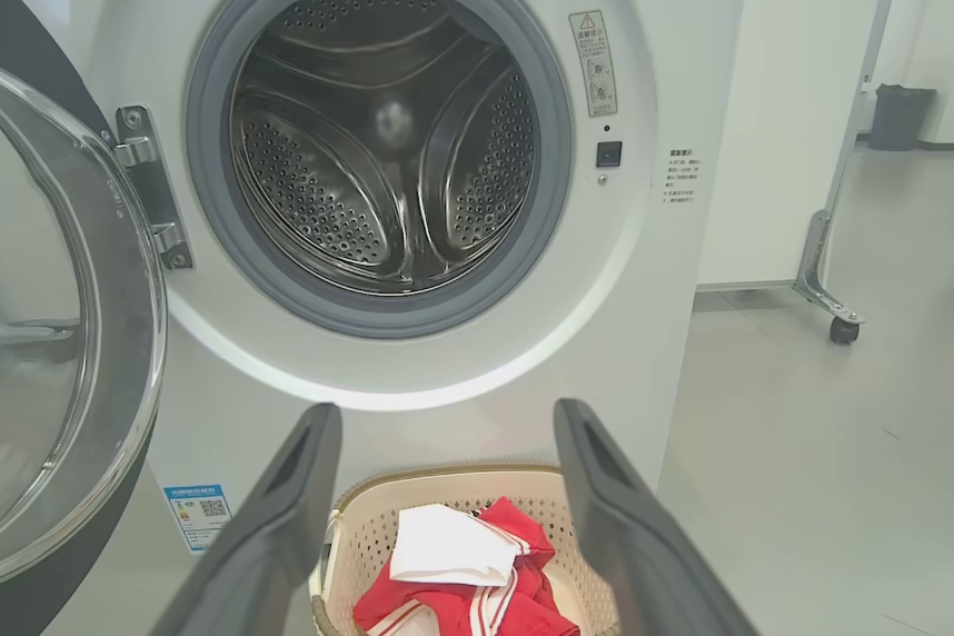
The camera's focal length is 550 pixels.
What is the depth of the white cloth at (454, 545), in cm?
55.0
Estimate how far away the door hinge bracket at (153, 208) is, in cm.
45.9
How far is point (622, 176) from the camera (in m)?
0.49
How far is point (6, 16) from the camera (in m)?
0.31
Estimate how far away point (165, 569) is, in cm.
58.5
